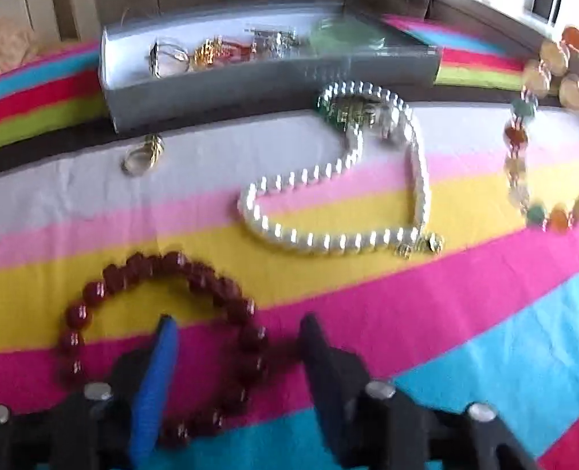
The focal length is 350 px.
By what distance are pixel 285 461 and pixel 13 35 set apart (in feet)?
3.490

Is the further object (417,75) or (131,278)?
(417,75)

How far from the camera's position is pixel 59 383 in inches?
4.19

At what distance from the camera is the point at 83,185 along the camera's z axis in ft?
0.580

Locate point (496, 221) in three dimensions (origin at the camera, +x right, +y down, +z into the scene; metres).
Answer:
(0.124, -0.008, 0.185)

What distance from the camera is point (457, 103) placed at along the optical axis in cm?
28.1

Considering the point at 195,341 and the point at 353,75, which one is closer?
the point at 195,341

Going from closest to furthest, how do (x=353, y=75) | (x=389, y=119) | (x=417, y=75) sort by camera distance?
1. (x=389, y=119)
2. (x=353, y=75)
3. (x=417, y=75)

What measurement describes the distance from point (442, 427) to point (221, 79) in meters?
0.224

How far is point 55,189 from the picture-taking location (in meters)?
0.173

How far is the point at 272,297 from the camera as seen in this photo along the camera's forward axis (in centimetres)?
14.2

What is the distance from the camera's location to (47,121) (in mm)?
222

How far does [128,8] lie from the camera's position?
0.803 meters

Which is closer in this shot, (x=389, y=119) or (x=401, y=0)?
(x=389, y=119)

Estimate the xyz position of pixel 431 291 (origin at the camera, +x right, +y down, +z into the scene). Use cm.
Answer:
(6.5, 2.5, 15.1)

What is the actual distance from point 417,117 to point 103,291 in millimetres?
242

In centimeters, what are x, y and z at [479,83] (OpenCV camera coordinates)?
(21.8, -16.7, 32.9)

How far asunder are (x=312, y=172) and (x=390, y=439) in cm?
14.8

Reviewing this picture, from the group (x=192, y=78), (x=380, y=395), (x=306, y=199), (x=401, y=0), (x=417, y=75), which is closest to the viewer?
(x=380, y=395)

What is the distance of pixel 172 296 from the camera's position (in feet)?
0.452

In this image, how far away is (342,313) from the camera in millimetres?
141

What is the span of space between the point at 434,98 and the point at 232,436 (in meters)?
0.297

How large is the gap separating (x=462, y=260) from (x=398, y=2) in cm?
78.7
